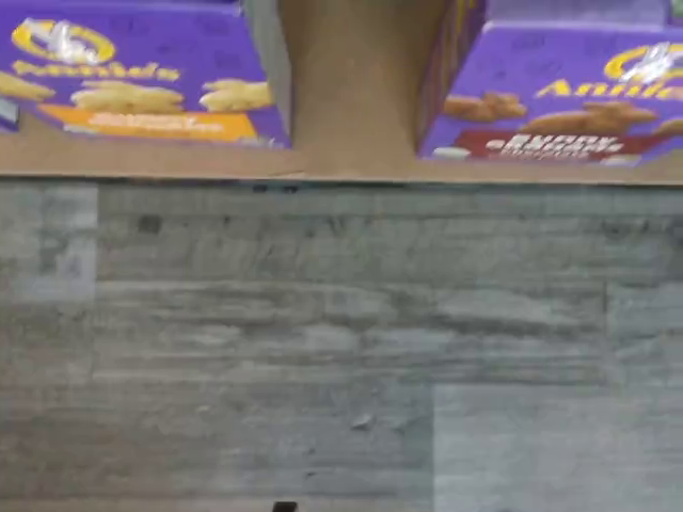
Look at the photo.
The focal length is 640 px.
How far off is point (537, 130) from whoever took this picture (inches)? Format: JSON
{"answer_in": 12.8}

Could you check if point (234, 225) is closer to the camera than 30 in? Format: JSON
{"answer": true}

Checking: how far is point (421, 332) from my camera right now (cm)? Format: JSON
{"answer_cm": 47.5}

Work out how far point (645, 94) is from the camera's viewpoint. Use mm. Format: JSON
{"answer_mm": 269}

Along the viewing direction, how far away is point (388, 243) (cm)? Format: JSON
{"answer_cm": 47.7}

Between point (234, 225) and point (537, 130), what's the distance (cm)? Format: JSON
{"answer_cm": 23.8}

